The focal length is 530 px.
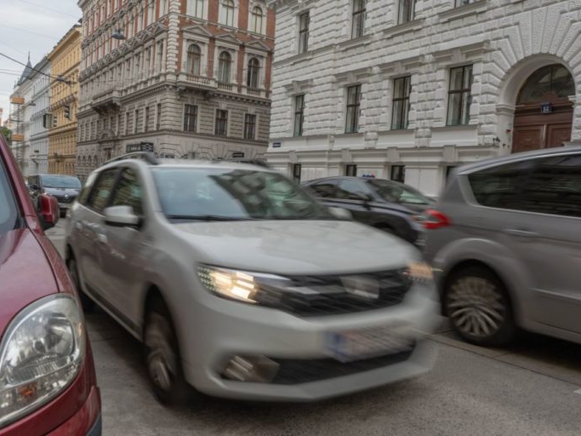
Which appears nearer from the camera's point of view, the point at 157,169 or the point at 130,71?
the point at 157,169

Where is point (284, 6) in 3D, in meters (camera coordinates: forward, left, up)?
(26.96, 0.30, 10.83)

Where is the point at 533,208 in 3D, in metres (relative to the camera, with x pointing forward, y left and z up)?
(4.31, -2.00, 0.08)

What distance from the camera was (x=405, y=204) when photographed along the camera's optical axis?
900 centimetres

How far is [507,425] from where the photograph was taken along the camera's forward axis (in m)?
3.08

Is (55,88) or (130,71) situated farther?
(55,88)

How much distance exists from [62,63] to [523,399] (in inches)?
3206

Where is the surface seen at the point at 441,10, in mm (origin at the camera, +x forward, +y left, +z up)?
(18008, -5172, 7113)

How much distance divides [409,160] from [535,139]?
4.35m

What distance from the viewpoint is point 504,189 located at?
4.61 m

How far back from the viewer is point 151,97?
134 ft

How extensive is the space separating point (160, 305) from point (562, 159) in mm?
3321

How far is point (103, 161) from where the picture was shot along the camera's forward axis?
49533 mm

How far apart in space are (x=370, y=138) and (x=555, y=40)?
25.1ft

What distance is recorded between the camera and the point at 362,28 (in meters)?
22.0

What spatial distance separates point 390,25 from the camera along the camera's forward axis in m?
20.1

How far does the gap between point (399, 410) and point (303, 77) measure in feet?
76.6

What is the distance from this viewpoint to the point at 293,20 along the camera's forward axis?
1037 inches

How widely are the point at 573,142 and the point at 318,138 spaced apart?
38.9 feet

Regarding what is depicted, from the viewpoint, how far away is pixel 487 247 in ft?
14.8

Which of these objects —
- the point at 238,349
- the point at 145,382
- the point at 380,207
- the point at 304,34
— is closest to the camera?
the point at 238,349

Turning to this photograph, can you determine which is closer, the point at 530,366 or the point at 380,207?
the point at 530,366

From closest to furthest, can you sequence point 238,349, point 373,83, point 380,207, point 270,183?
1. point 238,349
2. point 270,183
3. point 380,207
4. point 373,83
